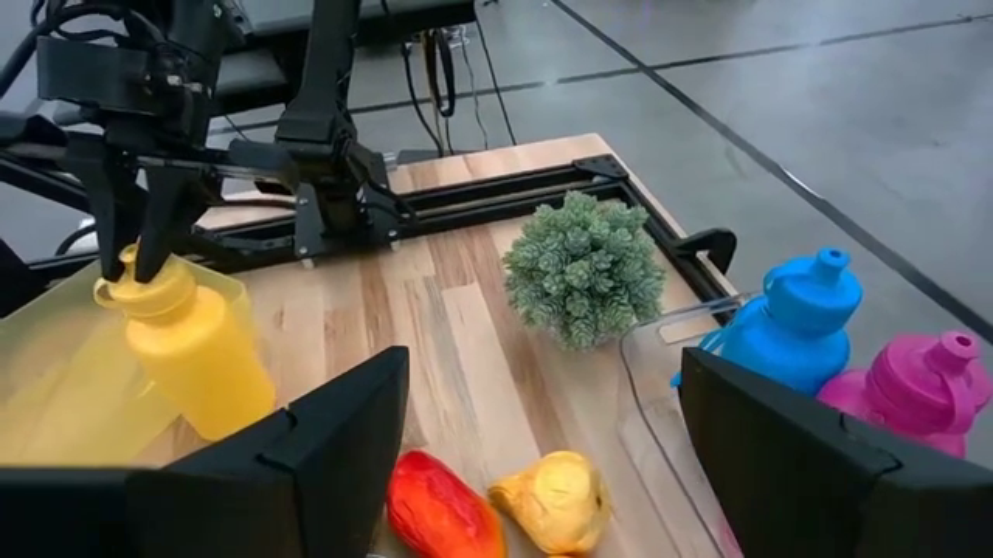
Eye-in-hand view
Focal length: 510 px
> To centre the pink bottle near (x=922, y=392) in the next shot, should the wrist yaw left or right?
Right
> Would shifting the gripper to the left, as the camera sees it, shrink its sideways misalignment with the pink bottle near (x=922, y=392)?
No
